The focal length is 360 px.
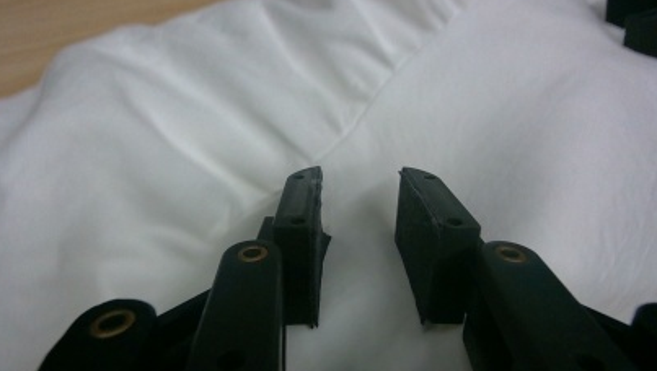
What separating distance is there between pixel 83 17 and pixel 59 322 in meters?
0.22

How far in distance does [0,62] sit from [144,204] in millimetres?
153

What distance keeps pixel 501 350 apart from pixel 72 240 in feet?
0.43

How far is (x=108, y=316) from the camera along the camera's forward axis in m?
0.06

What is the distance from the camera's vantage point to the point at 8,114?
0.18m

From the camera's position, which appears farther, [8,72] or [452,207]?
[8,72]

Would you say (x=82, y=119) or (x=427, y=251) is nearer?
(x=427, y=251)

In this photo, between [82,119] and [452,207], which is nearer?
[452,207]

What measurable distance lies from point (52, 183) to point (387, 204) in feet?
0.44

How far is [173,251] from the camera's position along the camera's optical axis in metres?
0.12

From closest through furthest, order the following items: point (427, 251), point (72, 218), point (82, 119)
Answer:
point (427, 251) → point (72, 218) → point (82, 119)

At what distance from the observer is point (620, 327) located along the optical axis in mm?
63

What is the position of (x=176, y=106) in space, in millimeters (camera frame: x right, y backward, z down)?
(-74, -173, -39)

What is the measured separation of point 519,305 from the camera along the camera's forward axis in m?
0.06

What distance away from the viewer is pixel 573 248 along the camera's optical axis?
119mm

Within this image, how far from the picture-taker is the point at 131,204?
0.13 m

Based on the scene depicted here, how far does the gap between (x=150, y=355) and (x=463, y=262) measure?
6.2cm

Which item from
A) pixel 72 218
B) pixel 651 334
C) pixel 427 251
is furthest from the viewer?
pixel 72 218

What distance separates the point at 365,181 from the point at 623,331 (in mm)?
105

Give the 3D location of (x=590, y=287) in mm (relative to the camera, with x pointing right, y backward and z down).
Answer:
(82, -110, 32)

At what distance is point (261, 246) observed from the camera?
7.5 cm

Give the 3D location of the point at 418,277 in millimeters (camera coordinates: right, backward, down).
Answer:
(23, -90, 23)

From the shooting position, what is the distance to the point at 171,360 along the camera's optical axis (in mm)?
61
